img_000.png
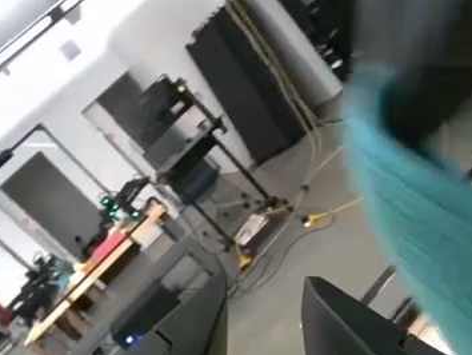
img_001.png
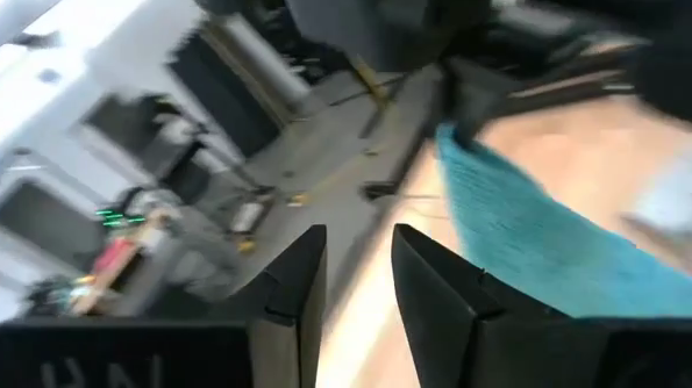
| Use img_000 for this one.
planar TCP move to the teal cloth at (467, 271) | 5 cm to the right, 1 cm up |
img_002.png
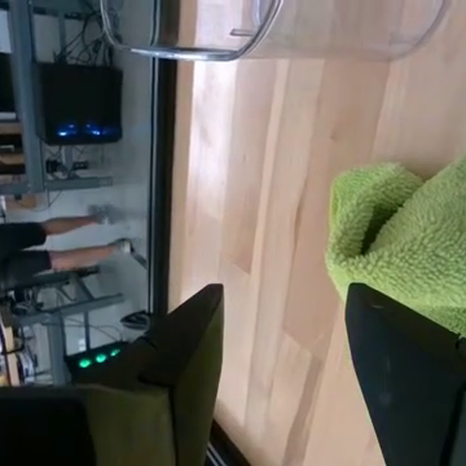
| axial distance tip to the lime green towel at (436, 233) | 5 cm |
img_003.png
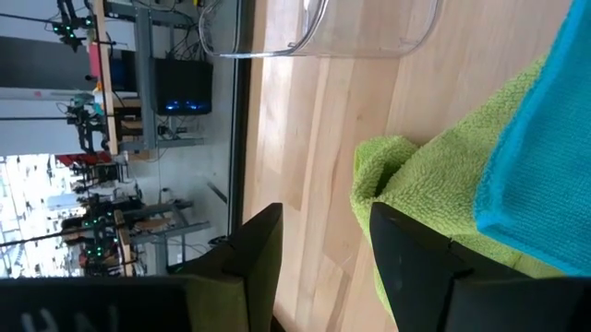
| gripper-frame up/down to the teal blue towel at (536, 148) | 2 cm up |
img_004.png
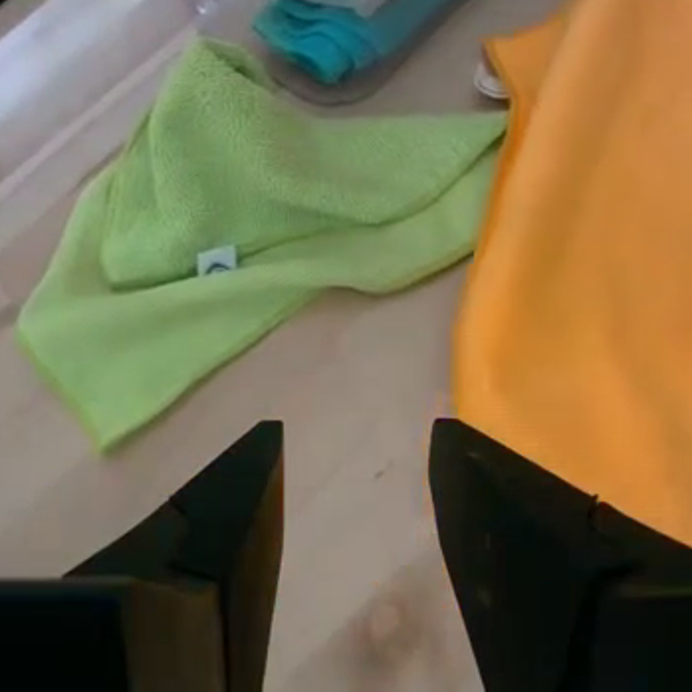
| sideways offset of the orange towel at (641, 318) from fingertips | 14 cm to the right |
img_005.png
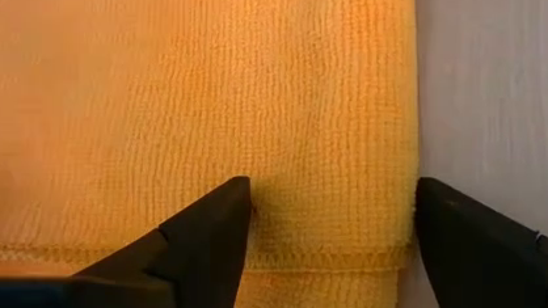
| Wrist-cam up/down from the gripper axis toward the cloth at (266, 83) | up |
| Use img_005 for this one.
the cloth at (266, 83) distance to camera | 12 cm |
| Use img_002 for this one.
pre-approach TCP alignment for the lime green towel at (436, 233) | 6 cm to the right, 0 cm up |
